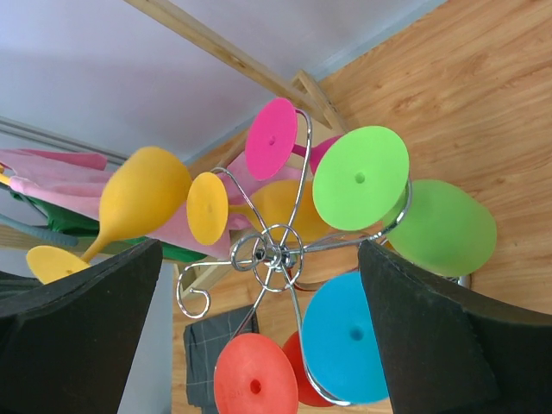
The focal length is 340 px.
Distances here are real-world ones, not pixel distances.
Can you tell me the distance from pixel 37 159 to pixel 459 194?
0.681 m

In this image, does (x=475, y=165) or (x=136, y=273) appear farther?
(x=475, y=165)

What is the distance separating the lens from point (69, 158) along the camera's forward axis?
2.427ft

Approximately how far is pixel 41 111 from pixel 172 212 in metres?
0.670

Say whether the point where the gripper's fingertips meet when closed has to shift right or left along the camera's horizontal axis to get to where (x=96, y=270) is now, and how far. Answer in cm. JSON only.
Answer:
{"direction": "left", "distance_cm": 4.9}

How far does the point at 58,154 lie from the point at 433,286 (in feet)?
2.714

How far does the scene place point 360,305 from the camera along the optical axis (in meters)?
0.209

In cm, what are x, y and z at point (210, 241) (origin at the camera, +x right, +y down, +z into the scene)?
(-6.4, 3.7, 34.0)

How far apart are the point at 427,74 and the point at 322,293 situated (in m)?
0.500

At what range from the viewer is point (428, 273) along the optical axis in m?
0.103

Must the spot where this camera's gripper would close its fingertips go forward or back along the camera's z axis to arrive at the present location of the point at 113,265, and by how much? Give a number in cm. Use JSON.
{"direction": "back", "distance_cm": 3.9}

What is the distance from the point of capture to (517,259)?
0.430 m

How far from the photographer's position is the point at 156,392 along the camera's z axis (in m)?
0.917

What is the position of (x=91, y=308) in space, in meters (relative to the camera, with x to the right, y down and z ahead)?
(-0.051, 0.029, 0.093)

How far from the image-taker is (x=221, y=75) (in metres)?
0.749

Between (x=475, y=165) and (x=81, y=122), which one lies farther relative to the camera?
(x=81, y=122)

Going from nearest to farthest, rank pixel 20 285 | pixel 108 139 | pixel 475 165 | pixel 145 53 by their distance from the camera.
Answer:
pixel 20 285, pixel 475 165, pixel 145 53, pixel 108 139

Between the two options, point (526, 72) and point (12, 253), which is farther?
point (12, 253)

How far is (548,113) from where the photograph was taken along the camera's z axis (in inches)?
17.30

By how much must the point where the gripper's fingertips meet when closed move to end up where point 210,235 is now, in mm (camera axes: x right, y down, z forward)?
(-57, 11, 192)

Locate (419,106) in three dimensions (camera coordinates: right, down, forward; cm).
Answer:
(24.8, -16.7, 56.6)

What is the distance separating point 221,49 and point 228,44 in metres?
0.019

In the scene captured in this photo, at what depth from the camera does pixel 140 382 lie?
89.8 centimetres

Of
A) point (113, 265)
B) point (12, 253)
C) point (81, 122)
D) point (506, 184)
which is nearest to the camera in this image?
point (113, 265)

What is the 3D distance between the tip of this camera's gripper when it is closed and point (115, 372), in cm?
7.0

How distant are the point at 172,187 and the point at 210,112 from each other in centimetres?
55.2

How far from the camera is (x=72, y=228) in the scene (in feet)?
1.741
